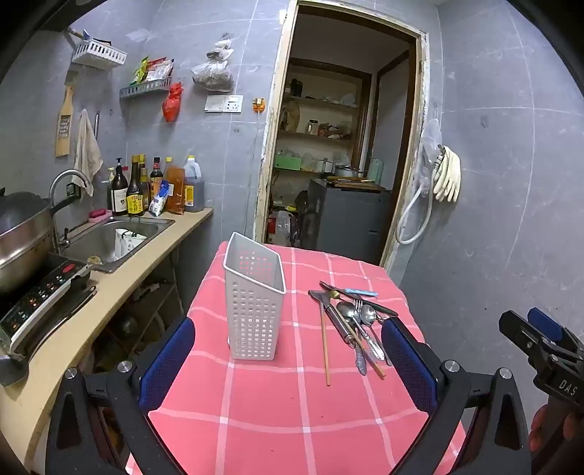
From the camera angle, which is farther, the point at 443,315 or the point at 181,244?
the point at 181,244

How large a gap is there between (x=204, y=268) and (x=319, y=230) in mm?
758

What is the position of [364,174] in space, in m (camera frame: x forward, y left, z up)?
(1.684, -0.622, 0.658)

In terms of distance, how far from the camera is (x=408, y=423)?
22.4 centimetres

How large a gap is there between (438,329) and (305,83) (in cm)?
236.0

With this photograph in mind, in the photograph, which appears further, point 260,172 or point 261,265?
point 260,172

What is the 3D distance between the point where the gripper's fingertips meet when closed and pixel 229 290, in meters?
0.147

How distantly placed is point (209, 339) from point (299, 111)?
2.288 metres

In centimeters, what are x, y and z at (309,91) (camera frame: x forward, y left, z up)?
(184.1, -21.6, 165.7)

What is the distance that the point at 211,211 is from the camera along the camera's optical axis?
3.272 ft

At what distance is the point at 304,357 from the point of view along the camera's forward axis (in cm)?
34.2

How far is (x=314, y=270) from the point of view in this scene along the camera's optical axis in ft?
1.911

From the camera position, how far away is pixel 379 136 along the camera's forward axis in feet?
5.455

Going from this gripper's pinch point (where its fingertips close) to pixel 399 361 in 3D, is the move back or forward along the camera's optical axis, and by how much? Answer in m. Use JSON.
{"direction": "back", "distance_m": 0.047}

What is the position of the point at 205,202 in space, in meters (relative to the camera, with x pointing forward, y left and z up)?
(1.005, 0.396, 0.246)

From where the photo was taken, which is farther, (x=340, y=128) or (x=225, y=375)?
(x=340, y=128)

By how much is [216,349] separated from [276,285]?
14.3 centimetres

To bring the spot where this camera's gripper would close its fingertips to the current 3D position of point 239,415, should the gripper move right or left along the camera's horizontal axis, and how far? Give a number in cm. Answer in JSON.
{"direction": "left", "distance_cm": 6.3}

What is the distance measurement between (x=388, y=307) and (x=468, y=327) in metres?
0.478

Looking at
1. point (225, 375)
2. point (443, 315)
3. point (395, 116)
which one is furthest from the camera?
point (395, 116)

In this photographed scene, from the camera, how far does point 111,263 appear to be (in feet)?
1.528

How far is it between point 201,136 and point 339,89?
1.765 metres

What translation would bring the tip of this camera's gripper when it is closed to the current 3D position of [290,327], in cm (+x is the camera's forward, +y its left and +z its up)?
(26.8, -0.4, -10.0)

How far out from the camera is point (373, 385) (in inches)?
11.64

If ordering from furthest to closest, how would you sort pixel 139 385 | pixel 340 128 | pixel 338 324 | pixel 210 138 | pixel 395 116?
pixel 340 128, pixel 395 116, pixel 210 138, pixel 338 324, pixel 139 385

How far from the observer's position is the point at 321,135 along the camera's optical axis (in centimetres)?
201.5

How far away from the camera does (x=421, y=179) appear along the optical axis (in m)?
0.894
